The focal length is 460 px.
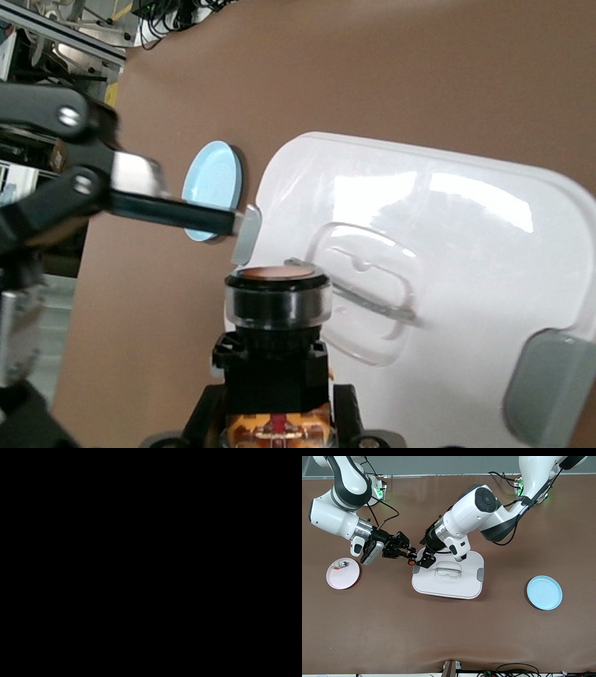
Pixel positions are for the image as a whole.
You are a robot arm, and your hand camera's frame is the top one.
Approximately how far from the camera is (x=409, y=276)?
32.5 centimetres

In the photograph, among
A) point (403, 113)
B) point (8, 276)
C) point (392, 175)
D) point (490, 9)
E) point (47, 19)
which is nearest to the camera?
point (8, 276)

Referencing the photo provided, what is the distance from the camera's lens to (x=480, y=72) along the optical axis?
1.593 feet

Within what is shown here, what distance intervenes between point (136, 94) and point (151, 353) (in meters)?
0.713

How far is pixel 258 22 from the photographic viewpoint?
847 mm

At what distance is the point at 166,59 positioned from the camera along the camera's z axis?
1.144 meters

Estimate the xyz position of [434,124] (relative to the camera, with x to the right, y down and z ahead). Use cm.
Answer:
(15.6, -11.2, 51.7)

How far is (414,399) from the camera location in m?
0.303

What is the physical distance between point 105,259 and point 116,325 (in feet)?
0.710

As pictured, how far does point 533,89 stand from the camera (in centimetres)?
44.0

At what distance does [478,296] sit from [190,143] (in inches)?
30.90

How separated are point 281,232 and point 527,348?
0.812 feet

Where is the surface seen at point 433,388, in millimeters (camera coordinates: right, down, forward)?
(90, 109, 293)

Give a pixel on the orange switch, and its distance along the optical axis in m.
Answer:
(278, 312), 0.132 m

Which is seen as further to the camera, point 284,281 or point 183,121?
point 183,121

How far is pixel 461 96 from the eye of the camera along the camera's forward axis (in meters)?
0.497

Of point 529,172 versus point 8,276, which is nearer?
point 8,276

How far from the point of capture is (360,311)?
35.4 cm
